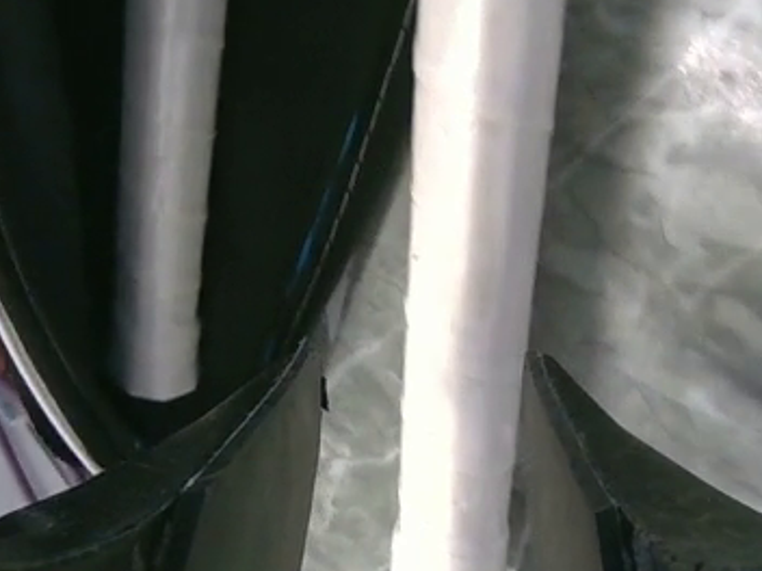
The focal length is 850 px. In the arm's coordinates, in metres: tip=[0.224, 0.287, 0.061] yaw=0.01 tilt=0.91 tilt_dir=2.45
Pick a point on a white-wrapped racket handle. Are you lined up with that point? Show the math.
White-wrapped racket handle: at (488, 42)
Where the gripper would land if lowered vertically: (503, 335)
Error right in the image ≈ 0.001 m
Error up in the image ≈ 0.055 m
Image right, in the arm's axes = (cos(yaw), sin(yaw)) = (cos(0.01), sin(0.01)) = (1.000, 0.010)
Image up, in the arm's axes = (-sin(yaw), cos(yaw)) = (-0.010, 1.000)
Move = error right * image right + error up * image up = 0.001 * (1.000, 0.010) + 0.055 * (-0.010, 1.000) = (0.000, 0.055) m
Goal = tip + move = (0.224, 0.287) + (0.000, 0.055) = (0.224, 0.342) m
Distance to move = sqrt(0.000^2 + 0.055^2) = 0.055 m
Lined up (within 0.02 m)? 0.055 >= 0.02, so no
